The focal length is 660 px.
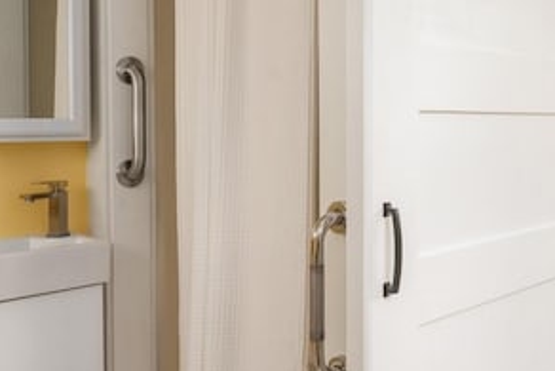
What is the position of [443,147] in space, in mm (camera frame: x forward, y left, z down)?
(1162, -300, -67)

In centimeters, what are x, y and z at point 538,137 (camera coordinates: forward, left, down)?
(137, -57, -10)

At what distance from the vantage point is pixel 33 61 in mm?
1949

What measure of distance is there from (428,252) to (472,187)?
0.17 metres

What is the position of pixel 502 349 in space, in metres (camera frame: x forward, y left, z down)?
(1.33, -0.46, 0.33)

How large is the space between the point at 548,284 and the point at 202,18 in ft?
3.54

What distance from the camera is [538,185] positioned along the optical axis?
4.55ft

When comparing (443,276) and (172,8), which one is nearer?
(443,276)

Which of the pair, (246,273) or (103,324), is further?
(103,324)

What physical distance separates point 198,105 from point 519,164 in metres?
0.84

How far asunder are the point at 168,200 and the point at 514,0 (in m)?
1.34

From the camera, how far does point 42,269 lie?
1911 mm

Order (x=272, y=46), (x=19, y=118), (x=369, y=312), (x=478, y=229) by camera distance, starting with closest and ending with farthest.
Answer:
(x=369, y=312) → (x=478, y=229) → (x=272, y=46) → (x=19, y=118)

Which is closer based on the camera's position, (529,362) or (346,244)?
(346,244)

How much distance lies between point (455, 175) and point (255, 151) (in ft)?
2.00

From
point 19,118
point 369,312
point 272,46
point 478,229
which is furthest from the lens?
point 19,118

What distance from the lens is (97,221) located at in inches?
82.1

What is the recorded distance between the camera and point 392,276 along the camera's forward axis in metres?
1.07

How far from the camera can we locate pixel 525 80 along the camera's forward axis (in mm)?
1300

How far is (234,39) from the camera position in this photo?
1670 mm

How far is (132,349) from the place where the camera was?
6.91 ft

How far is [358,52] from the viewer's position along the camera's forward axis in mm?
1017

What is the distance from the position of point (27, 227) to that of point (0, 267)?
0.28 m
